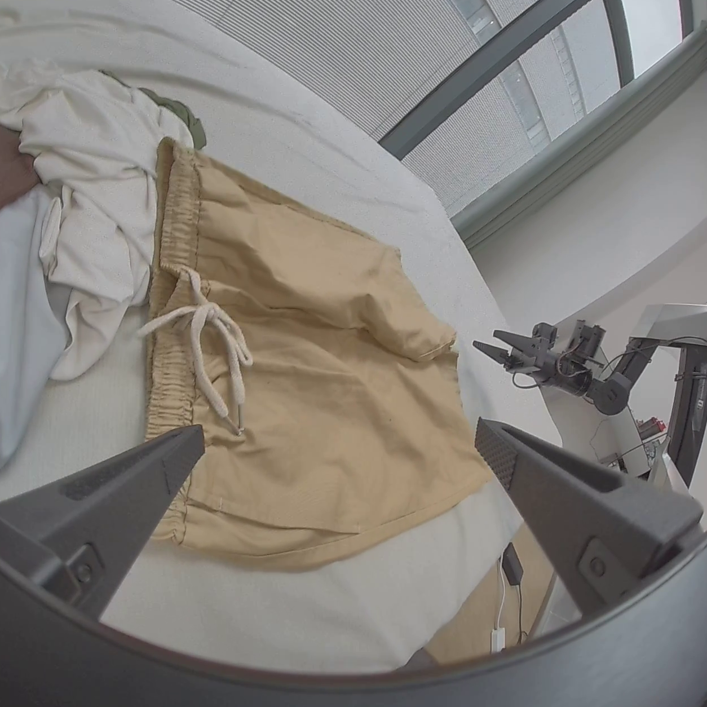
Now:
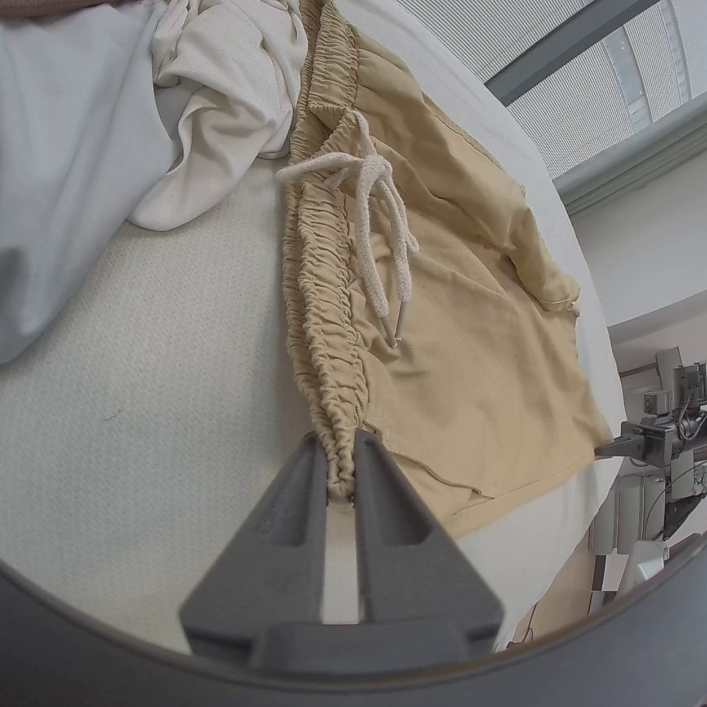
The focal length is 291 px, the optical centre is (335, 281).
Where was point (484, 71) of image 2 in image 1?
[378, 130]
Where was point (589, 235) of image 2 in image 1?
[495, 261]
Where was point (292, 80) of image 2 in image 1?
[145, 248]
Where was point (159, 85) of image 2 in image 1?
[50, 283]
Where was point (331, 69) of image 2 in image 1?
[176, 228]
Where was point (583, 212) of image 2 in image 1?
[489, 238]
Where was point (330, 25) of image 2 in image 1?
[177, 184]
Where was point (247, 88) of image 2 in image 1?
[105, 282]
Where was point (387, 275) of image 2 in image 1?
[227, 386]
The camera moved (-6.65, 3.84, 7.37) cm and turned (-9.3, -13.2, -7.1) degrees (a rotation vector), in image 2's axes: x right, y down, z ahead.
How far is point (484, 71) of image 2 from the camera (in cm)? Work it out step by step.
In image 1: (378, 130)
Lens distortion: too large to triangulate
Depth: about 107.9 cm
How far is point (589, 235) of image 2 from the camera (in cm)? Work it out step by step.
In image 1: (495, 261)
Lens distortion: too large to triangulate
Depth: about 150.1 cm
